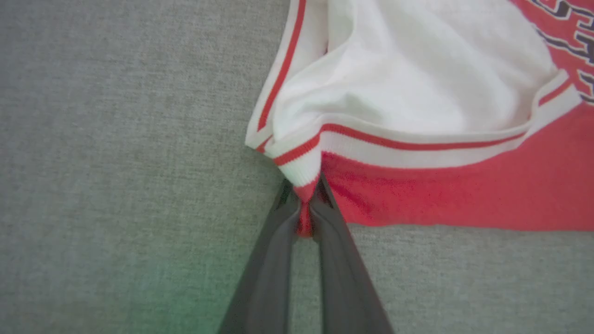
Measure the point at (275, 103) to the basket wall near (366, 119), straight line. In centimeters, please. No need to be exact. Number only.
not found

